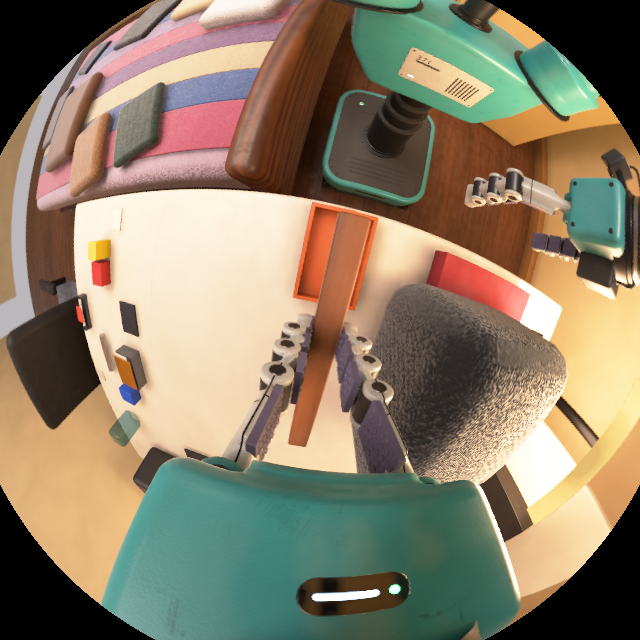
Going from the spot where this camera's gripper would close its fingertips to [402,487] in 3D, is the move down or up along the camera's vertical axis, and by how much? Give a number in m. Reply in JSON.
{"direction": "down", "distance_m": 0.024}

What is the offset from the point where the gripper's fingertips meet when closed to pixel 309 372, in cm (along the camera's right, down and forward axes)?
(-1.1, 2.4, 1.2)

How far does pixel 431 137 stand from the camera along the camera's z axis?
65.8 cm

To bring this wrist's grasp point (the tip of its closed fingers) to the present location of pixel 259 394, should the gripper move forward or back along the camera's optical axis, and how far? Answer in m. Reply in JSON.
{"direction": "back", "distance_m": 0.065}

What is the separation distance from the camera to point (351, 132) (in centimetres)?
68.2

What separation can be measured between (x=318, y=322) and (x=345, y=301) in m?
0.02

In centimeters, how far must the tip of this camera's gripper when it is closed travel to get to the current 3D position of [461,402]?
15.8

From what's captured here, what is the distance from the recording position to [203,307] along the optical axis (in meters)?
0.44

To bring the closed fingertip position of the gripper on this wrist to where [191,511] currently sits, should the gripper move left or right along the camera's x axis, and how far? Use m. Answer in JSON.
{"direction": "left", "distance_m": 0.025}

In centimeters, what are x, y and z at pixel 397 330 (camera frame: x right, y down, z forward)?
(11.6, 1.6, 31.1)

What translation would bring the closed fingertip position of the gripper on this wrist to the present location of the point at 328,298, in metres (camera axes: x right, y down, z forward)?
(0.002, -0.030, -0.011)

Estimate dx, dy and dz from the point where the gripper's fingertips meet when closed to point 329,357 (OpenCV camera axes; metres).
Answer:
(0.004, 0.011, 0.006)

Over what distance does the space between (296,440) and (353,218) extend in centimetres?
20.5

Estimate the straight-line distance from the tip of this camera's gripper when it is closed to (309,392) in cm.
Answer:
4.9

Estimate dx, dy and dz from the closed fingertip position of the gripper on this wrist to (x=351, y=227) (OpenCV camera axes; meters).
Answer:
(0.016, -0.071, -0.029)

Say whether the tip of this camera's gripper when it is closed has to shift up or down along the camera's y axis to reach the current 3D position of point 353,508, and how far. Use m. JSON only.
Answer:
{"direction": "down", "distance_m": 0.021}

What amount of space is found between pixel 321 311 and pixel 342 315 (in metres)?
0.01

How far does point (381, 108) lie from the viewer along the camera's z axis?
455 mm

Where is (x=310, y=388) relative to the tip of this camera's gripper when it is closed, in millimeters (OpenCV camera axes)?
(-11, 39, 19)

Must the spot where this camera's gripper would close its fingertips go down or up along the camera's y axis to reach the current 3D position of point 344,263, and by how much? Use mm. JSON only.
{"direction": "up", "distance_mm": 50}
